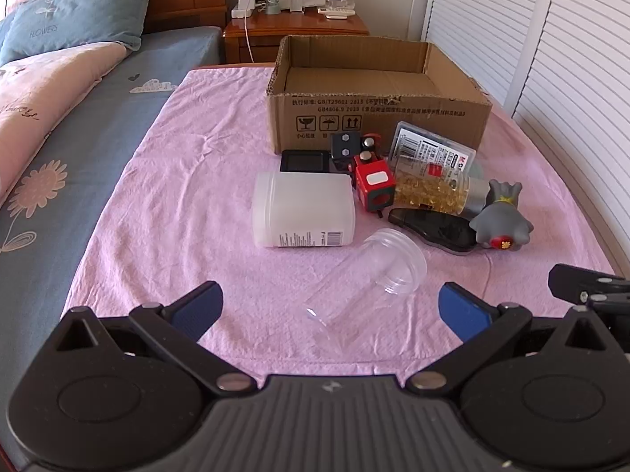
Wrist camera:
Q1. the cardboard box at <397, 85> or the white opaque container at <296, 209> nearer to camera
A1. The white opaque container is closer to the camera.

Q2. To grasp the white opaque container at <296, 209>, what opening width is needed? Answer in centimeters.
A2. About 8.2 centimeters across.

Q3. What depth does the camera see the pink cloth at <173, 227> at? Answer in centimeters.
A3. It's about 29.3 centimeters away.

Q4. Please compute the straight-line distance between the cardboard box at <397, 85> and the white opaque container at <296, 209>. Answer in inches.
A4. approx 13.3 inches

